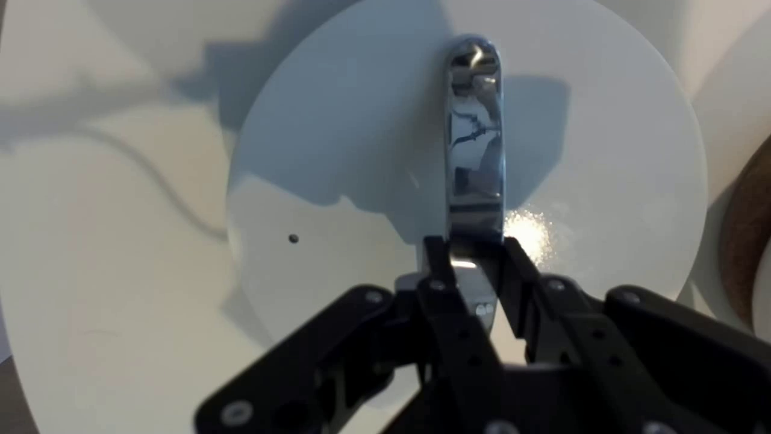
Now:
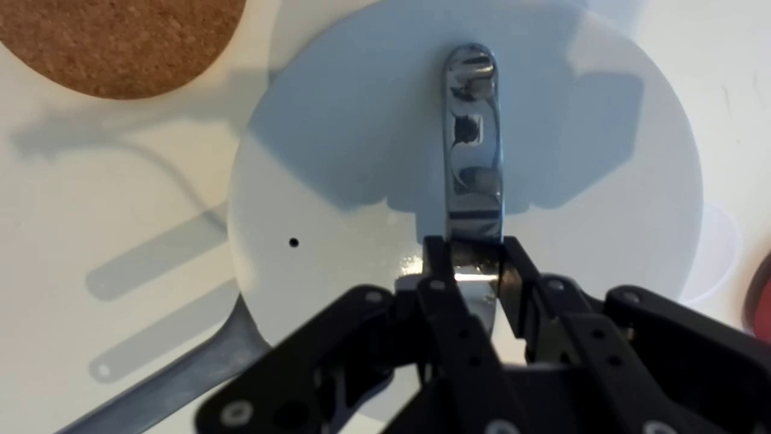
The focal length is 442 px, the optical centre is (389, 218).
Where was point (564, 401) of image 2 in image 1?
on the gripper
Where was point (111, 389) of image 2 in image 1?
out of view
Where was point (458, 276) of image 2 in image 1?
moved
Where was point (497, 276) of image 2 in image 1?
moved
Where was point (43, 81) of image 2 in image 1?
hidden
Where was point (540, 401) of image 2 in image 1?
on the gripper
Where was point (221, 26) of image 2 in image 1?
hidden
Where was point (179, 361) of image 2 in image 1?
out of view
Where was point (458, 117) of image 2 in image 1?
moved
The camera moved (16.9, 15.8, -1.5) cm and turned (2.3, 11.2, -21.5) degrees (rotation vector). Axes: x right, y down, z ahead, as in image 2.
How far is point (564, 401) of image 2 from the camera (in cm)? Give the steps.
Match in image 1: it moves with the camera, so can't triangulate
Depth ≈ 8.6 cm
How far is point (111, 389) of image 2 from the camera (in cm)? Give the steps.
Match in image 1: out of view, so can't triangulate
Depth ≈ 36.8 cm
